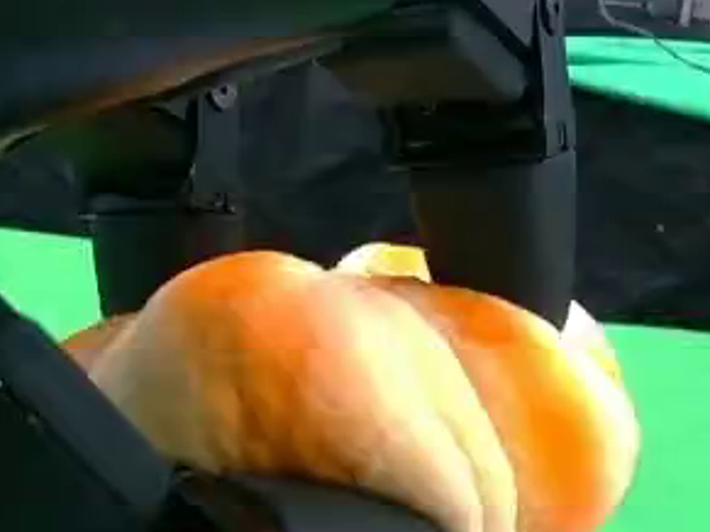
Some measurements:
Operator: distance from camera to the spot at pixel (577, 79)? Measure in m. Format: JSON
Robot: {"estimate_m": 0.727}
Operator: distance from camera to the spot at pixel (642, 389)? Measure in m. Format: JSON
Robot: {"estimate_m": 0.379}
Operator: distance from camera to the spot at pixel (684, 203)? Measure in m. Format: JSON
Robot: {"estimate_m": 0.734}
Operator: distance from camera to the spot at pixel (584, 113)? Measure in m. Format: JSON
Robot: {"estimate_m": 0.734}
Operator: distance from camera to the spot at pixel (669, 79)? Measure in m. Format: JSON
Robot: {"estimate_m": 0.726}
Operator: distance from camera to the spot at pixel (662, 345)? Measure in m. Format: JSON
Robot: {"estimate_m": 0.433}
